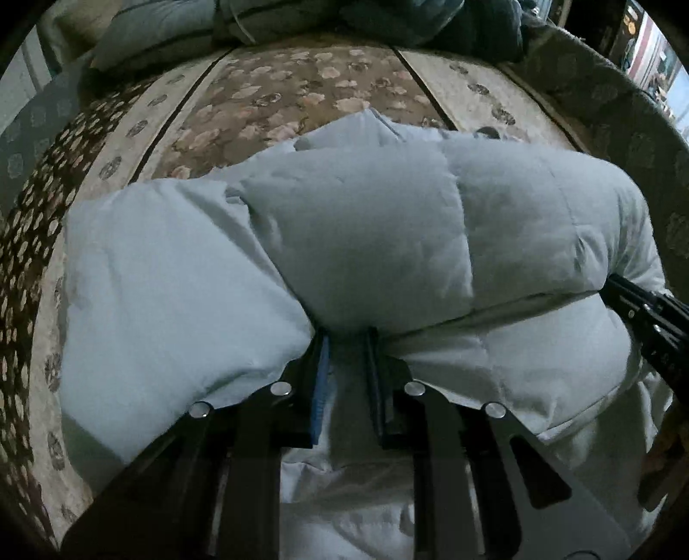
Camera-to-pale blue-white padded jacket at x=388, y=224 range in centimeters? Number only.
10.8
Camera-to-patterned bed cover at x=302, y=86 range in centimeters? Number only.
32.4
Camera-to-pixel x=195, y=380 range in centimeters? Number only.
8.5
